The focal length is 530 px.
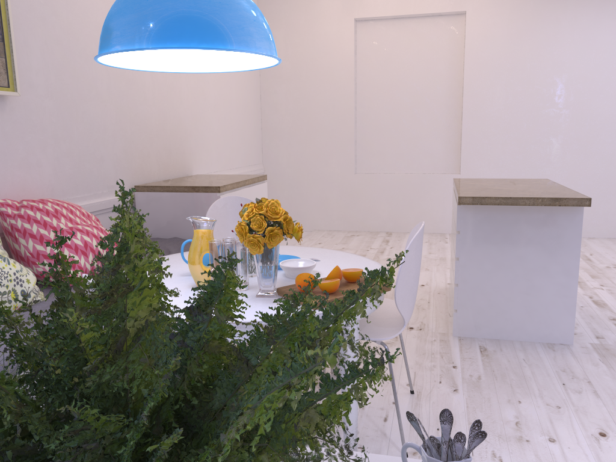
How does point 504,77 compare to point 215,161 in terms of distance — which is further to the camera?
point 504,77

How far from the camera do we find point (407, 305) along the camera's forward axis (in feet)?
6.64

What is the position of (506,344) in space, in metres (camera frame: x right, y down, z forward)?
(1.12, 0.64, 3.01)

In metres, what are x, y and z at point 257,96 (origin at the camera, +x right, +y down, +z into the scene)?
(-0.61, -1.62, 6.41)

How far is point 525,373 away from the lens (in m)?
2.65

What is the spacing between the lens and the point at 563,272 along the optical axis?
293 cm

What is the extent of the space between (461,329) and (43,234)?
2.30 m

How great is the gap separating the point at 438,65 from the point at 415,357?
4250 millimetres

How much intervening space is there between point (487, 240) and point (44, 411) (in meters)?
2.85

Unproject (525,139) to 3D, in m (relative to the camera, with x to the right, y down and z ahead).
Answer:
(2.41, -1.01, 5.91)

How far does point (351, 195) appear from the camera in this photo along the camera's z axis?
21.3ft

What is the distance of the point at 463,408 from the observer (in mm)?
2320

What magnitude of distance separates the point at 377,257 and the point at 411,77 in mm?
2345

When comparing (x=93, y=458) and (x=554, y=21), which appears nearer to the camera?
(x=93, y=458)

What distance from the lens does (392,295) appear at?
3942mm

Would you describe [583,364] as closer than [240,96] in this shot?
Yes

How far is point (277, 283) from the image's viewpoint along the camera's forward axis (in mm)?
2032

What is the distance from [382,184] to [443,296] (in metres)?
2.68

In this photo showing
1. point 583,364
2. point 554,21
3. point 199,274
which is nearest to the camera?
point 199,274

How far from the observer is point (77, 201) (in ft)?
10.7

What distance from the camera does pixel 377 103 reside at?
635 centimetres

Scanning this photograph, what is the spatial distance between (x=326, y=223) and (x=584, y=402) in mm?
4453

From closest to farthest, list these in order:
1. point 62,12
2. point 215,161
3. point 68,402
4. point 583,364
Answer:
point 68,402 < point 583,364 < point 62,12 < point 215,161
